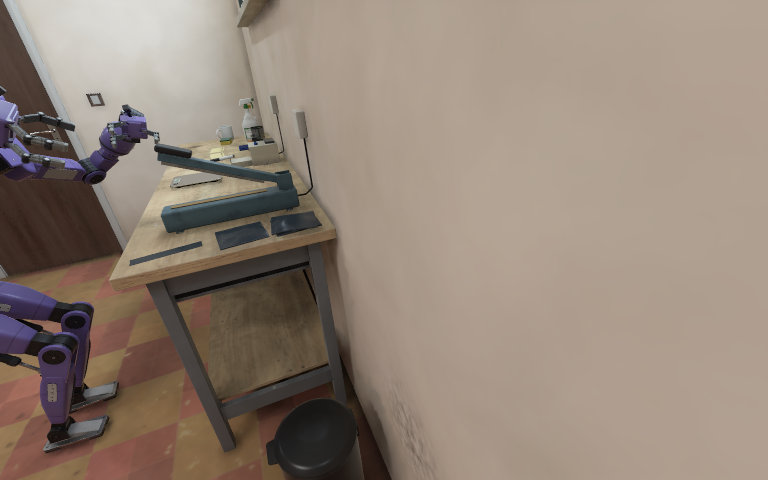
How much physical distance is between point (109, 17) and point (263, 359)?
2577mm

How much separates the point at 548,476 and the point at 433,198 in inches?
13.39

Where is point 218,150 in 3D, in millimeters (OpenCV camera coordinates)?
(-1051, -568, 2216)

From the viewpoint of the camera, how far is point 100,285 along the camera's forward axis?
2541 millimetres

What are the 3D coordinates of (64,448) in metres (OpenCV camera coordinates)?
(-1.324, 0.864, 1.447)

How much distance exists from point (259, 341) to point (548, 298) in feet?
4.953

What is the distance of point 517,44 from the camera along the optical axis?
0.905 feet

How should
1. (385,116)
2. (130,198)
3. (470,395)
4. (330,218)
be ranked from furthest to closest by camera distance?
(130,198), (330,218), (385,116), (470,395)

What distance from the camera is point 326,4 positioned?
685 millimetres

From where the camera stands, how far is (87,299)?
2.393 m

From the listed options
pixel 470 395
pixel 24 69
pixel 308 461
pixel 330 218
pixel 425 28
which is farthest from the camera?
pixel 24 69

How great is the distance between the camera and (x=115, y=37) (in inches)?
95.10

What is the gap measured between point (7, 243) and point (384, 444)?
328.1 centimetres

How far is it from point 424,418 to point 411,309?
0.261 m

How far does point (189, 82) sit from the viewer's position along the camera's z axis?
268.2 cm

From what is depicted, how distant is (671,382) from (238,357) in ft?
5.143

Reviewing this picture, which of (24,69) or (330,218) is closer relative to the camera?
(330,218)

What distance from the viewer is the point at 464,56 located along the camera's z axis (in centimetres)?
33.9

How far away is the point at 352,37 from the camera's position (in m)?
0.599

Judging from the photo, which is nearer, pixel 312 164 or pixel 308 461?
pixel 308 461

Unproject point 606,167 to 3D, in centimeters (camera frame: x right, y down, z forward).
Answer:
(14.8, -4.8, 23.2)

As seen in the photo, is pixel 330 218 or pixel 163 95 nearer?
pixel 330 218

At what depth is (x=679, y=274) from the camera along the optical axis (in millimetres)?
206
